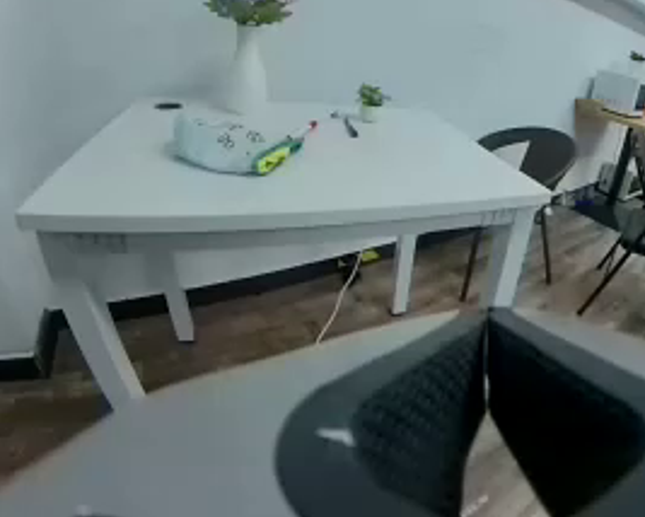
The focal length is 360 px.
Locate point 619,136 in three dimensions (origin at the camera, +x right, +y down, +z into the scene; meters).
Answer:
(2.319, -0.866, 2.124)

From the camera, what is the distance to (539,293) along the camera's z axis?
4.856 ft

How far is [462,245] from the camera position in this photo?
1.733m

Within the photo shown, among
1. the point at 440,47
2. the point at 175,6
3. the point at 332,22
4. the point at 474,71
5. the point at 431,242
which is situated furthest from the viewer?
the point at 431,242

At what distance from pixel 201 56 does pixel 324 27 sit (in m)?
0.378

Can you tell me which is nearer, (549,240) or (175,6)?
(175,6)

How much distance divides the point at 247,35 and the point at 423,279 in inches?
45.29

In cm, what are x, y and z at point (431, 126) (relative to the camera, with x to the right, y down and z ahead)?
(26.1, -32.8, 85.9)

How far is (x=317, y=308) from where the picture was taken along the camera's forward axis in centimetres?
141.8

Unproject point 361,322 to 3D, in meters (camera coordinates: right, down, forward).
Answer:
(0.129, 0.228, 1.364)

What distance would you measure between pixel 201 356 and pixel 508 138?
4.914ft

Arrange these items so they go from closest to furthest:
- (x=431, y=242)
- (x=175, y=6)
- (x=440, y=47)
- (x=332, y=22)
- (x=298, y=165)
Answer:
1. (x=298, y=165)
2. (x=175, y=6)
3. (x=332, y=22)
4. (x=440, y=47)
5. (x=431, y=242)

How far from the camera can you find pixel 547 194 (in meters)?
0.556

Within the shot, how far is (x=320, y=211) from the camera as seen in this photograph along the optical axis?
50.0cm

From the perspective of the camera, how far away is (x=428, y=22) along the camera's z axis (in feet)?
3.631

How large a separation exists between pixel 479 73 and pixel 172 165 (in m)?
1.312

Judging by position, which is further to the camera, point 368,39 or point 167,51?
point 368,39

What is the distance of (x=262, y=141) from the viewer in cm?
59.4

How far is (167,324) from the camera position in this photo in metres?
1.330

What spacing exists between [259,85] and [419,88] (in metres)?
0.719

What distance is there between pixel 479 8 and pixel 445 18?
190mm

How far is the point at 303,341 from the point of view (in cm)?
129.4

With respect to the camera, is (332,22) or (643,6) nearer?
(332,22)
